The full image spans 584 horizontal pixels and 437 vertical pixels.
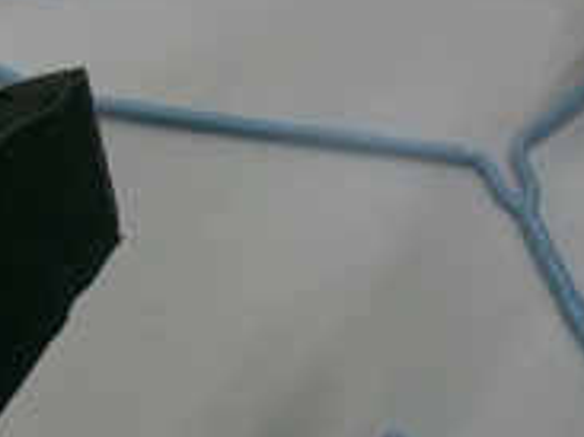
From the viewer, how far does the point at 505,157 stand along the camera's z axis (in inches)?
7.41

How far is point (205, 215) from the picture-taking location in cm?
18.6

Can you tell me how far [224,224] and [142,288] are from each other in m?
0.025

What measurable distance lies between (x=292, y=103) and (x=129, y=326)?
0.074m

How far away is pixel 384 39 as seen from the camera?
21.0 cm

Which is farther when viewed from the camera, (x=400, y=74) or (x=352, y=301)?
(x=400, y=74)

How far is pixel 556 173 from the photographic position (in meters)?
0.185

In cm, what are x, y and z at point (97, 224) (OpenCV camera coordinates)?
(-2.4, 0.1, 9.3)

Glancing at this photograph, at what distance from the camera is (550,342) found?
0.163 m

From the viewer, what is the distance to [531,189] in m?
0.181

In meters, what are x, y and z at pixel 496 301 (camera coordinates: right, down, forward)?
(0.051, 0.021, 0.169)

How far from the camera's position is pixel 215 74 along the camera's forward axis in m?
0.207

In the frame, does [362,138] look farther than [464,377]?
Yes

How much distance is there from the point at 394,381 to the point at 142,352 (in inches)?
2.30

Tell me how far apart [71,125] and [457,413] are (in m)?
0.110

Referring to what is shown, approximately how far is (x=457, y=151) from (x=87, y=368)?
0.107 metres

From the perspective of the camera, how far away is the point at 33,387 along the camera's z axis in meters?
0.168

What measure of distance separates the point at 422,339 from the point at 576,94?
9.0 cm

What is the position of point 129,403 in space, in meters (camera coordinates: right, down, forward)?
(-0.035, 0.041, 0.165)

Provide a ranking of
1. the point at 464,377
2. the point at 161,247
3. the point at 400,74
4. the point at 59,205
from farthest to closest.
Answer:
the point at 400,74
the point at 161,247
the point at 464,377
the point at 59,205

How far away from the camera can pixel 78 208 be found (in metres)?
0.089

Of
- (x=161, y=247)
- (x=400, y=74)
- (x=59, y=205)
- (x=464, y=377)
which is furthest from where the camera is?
(x=400, y=74)

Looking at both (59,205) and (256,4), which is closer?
(59,205)
